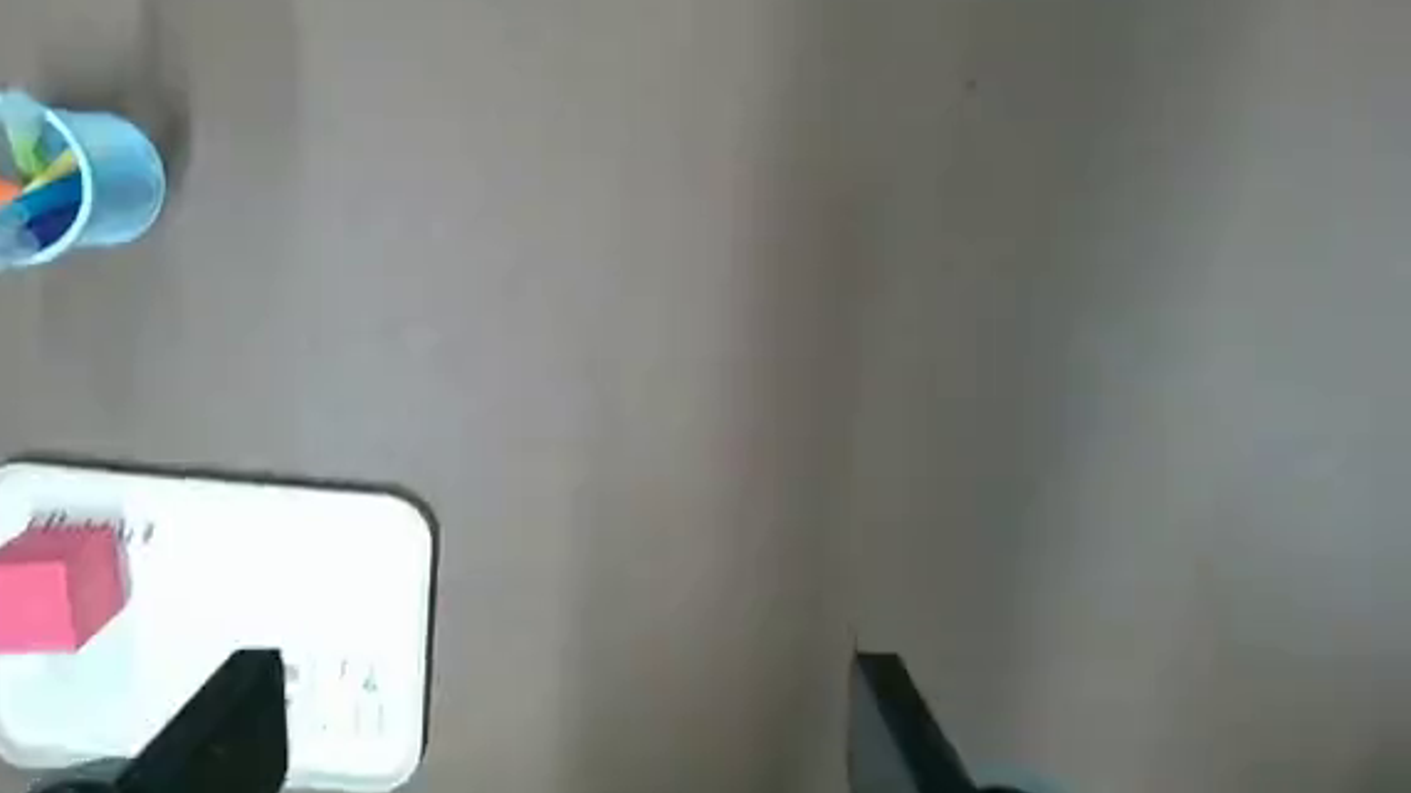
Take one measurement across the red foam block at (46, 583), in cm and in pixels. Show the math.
Real size ≈ 8.1 cm
Edge pixels: (44, 526), (50, 650)
Apparent size = √((50 - 44)² + (650 - 526)²) = 124 px
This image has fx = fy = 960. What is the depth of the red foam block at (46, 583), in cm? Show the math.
Depth = focal length × real size / apparent size = 960 × 8.1 / 124 = 62.7 cm
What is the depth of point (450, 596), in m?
0.659
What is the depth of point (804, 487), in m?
0.648
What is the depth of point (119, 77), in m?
0.587
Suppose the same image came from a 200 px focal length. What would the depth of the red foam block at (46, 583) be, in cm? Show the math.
Depth = focal length × real size / apparent size = 200 × 8.1 / 124 = 13.1 cm
